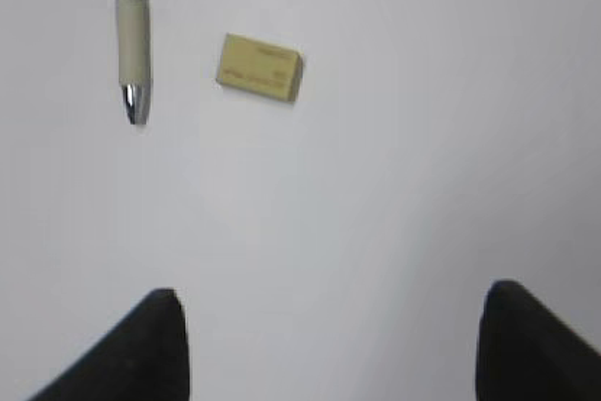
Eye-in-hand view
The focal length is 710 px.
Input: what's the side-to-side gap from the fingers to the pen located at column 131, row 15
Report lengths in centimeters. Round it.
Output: 8 cm to the left
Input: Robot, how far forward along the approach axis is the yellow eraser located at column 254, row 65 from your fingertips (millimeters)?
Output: 193 mm
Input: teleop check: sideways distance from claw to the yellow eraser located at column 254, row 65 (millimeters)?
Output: 30 mm to the left
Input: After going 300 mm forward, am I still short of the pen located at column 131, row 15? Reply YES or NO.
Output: NO
